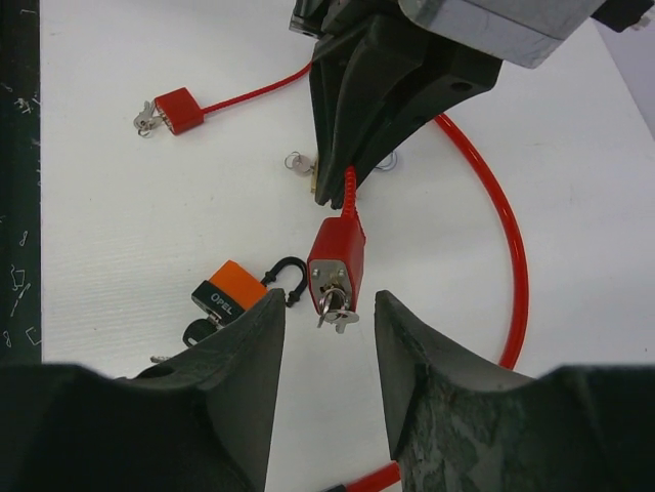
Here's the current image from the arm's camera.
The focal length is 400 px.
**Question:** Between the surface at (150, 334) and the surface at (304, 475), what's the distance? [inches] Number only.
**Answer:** 6.1

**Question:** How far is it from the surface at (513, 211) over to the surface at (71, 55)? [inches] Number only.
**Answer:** 18.1

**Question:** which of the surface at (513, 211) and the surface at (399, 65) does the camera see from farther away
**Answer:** surface at (513, 211)

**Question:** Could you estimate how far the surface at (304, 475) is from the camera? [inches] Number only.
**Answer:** 11.6

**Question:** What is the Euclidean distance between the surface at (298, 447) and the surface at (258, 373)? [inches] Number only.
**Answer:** 9.3

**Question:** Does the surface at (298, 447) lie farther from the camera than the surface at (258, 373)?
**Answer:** yep

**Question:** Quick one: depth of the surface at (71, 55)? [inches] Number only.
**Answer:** 14.4

